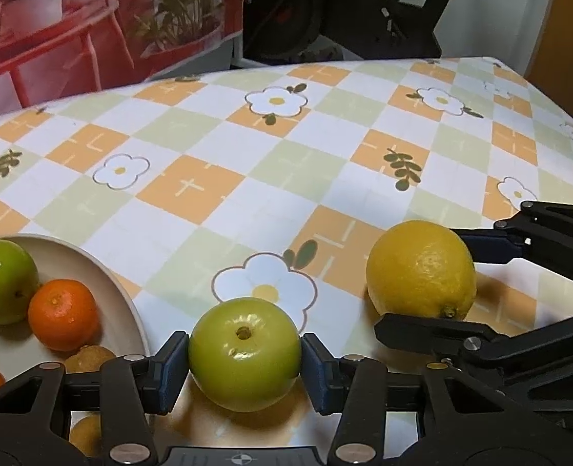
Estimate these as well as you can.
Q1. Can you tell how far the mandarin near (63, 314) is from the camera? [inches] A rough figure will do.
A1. 6 inches.

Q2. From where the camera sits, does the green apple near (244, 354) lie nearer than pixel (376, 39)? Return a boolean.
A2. True

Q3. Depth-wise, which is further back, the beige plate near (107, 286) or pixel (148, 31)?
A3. Pixel (148, 31).

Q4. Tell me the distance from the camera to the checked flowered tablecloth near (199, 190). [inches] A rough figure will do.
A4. 10 inches.

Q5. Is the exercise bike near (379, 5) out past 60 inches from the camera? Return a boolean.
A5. False

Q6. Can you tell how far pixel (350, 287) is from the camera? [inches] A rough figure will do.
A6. 8 inches.

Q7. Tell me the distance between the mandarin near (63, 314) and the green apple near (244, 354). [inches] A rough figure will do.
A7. 4 inches.

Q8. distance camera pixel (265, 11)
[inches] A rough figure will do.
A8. 46 inches.

